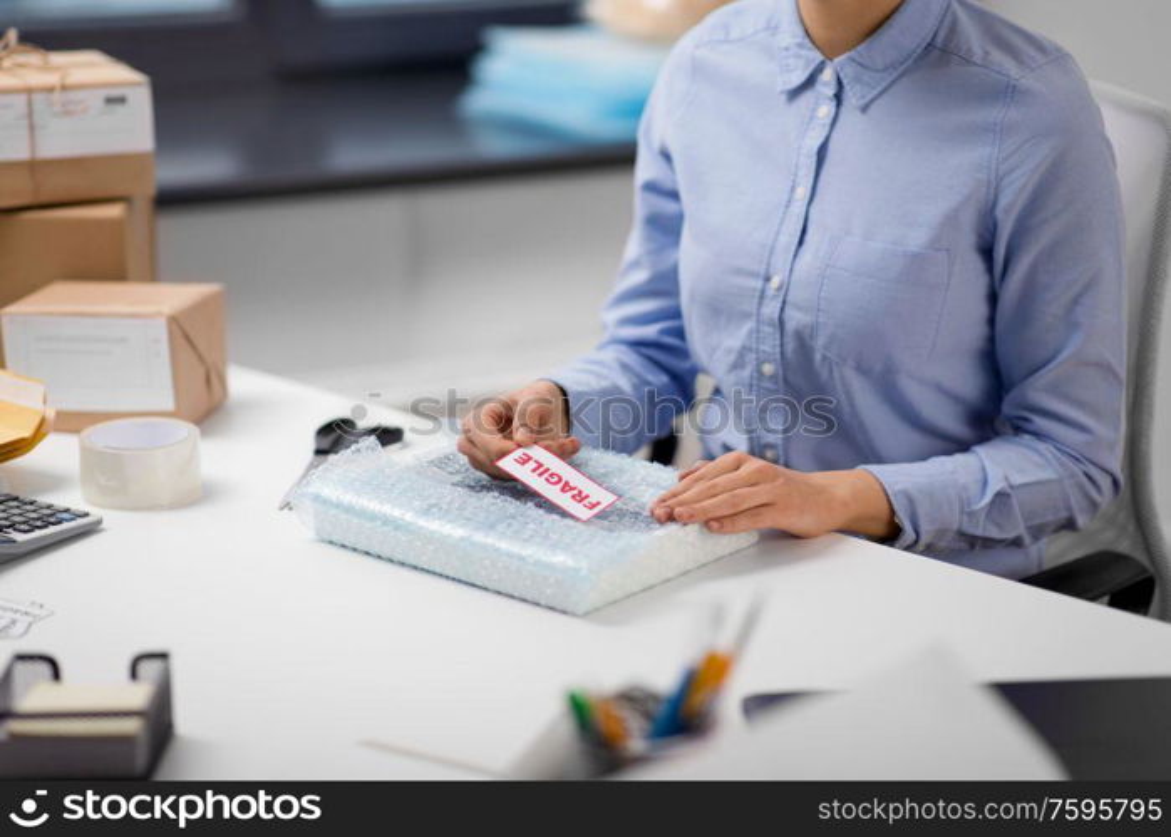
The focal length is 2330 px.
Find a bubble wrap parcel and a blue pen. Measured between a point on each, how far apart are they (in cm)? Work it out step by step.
Bubble wrap parcel: at (505, 524), depth ≈ 171.8 cm
Blue pen: at (672, 708), depth ≈ 144.5 cm
Gap across the image ≈ 15.2 cm
Depth gap = 171.8 - 144.5 = 27.3 cm
Straight-line distance = √(gap across the image² + depth gap²) = √(15.2² + 27.3²) = 31.2 cm
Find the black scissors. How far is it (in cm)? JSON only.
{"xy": [340, 442], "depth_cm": 196.7}
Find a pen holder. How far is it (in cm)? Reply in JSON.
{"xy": [595, 752], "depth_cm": 145.6}
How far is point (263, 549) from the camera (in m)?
1.781
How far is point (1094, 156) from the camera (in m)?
1.862
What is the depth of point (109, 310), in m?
2.005
